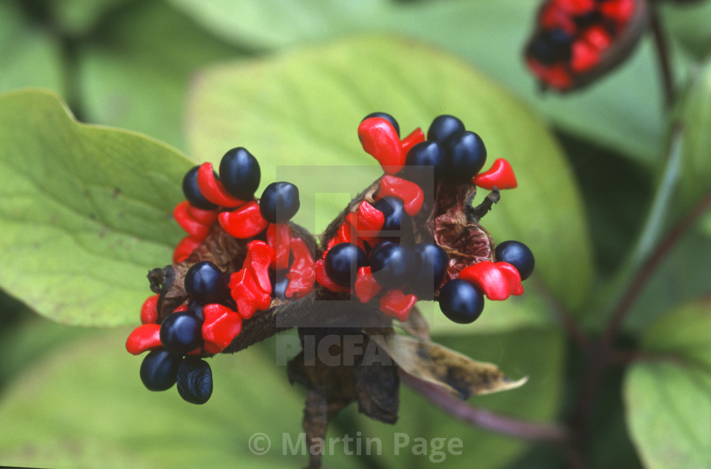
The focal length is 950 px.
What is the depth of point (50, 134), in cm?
16.5
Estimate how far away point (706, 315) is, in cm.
19.5
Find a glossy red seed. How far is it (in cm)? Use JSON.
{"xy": [300, 271], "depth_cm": 13.6}
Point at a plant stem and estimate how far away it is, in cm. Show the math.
Location: (486, 415)
Edge pixels: (400, 375), (566, 443)
Size in pixels = sqrt((566 - 400)^2 + (443 - 375)^2) = 179 px
Actual size: about 3.5 cm
Distance = focal length * actual size / size in pixels = 950 * 3.5 / 179 = 18.6 cm
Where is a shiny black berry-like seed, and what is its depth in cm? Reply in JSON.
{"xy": [428, 268], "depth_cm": 12.6}
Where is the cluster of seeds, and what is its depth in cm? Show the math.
Location: (345, 257)
Edge pixels: (126, 343), (515, 180)
Size in pixels = sqrt((515 - 126)^2 + (343 - 180)^2) = 422 px
Actual size: about 5.9 cm
Distance = focal length * actual size / size in pixels = 950 * 5.9 / 422 = 13.3 cm
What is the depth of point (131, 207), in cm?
16.6
